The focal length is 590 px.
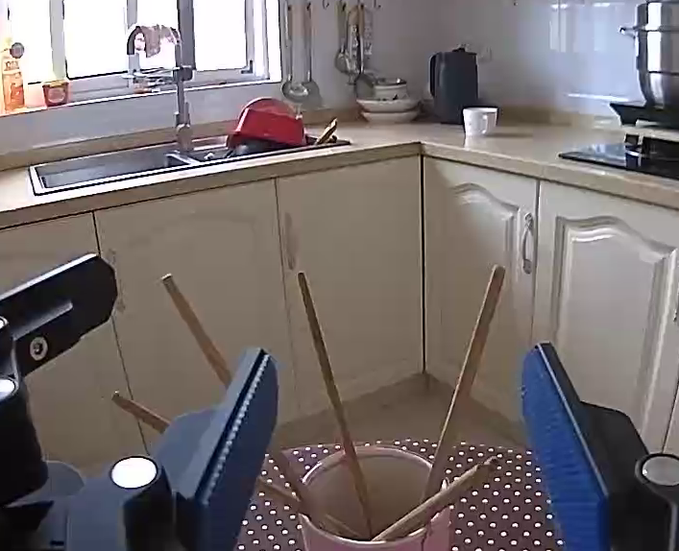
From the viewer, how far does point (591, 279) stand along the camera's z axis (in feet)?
4.192

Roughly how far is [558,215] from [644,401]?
1.586 ft

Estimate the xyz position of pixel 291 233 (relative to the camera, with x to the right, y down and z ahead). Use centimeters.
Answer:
(-12.1, -10.5, 149.9)

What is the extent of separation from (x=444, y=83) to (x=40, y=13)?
135.3 centimetres

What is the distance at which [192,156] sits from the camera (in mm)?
1513

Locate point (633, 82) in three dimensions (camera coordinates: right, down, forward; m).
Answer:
(0.874, -0.571, 1.556)

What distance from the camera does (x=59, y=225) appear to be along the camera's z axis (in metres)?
1.169

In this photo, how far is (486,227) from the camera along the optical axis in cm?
153.9

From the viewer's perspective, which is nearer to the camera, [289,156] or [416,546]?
[416,546]

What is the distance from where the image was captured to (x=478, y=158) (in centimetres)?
145.9

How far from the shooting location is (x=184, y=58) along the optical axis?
186.3 cm

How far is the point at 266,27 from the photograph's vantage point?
76.90 inches

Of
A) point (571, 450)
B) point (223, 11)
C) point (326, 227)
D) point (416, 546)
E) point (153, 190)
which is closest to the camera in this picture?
point (571, 450)

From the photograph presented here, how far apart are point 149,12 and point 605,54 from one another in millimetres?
1489

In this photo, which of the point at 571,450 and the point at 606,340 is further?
the point at 606,340

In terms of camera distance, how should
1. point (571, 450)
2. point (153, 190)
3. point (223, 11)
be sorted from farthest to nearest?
1. point (223, 11)
2. point (153, 190)
3. point (571, 450)

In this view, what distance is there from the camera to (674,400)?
113.3 cm

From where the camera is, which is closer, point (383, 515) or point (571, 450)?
point (571, 450)

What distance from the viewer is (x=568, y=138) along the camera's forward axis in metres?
1.556

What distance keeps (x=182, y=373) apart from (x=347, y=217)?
590 mm

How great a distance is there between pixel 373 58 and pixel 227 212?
3.591 feet

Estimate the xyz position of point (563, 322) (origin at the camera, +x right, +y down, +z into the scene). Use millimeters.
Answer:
(544, 121, 1385)

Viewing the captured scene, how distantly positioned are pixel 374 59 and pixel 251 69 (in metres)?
0.474
